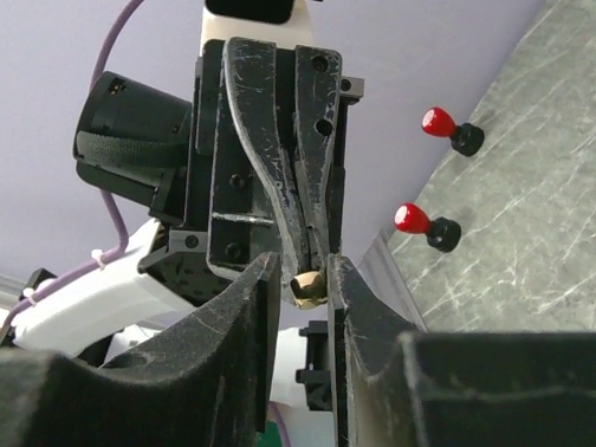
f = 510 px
point (x=365, y=209) depth value (millimeters): 770
point (x=75, y=142) depth (from camera) (millimeters): 292
point (x=298, y=67) depth value (millimeters): 217
lens-to-point (x=284, y=51) distance (millimeters): 222
more remote of point (x=510, y=183) and point (x=155, y=303): point (x=510, y=183)
point (x=323, y=364) z distance from camera (millimeters): 481
